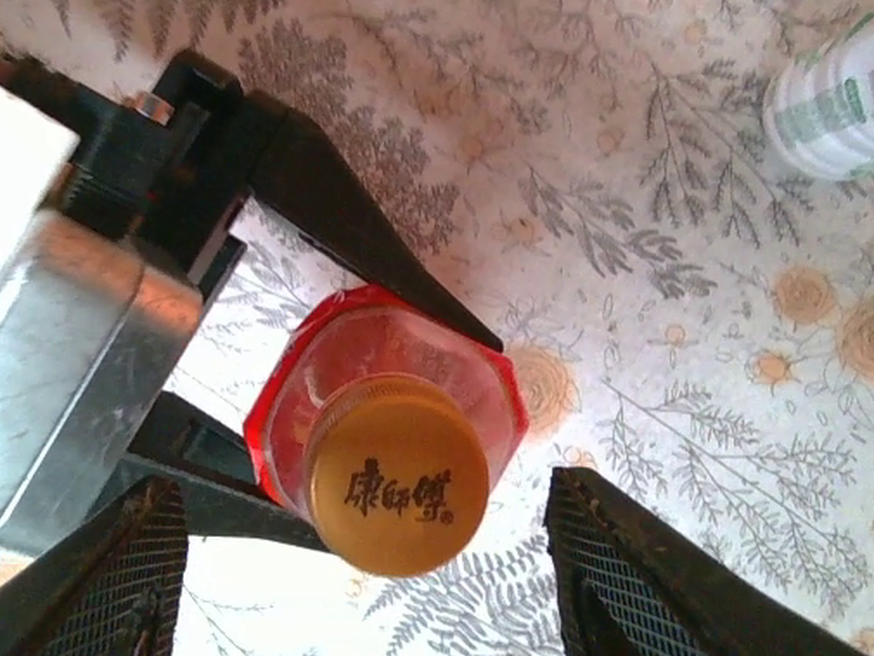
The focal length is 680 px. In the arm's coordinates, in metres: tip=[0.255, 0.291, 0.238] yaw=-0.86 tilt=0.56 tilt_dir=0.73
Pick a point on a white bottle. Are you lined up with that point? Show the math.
White bottle: pixel (833, 108)
Spot straight below the gripper: (368, 495)
Offset right in the image ~ 0.194 m
Offset up in the image ~ 0.117 m
Image right, in the arm's axes = (cos(yaw), sin(yaw)) = (cos(-0.86), sin(-0.86)) = (0.652, -0.758)
Image up, in the arm's axes = (-sin(yaw), cos(yaw)) = (0.758, 0.652)
Move = offset right * image right + offset up * image up = 0.194 * (0.652, -0.758) + 0.117 * (0.758, 0.652) = (0.215, -0.071) m
New position = tip + move = (0.255, 0.291) + (0.215, -0.071) = (0.470, 0.220) m
Length of the move = sqrt(0.215**2 + (-0.071)**2) = 0.226 m
Lined up (within 0.02 m)? 0.226 >= 0.02, so no
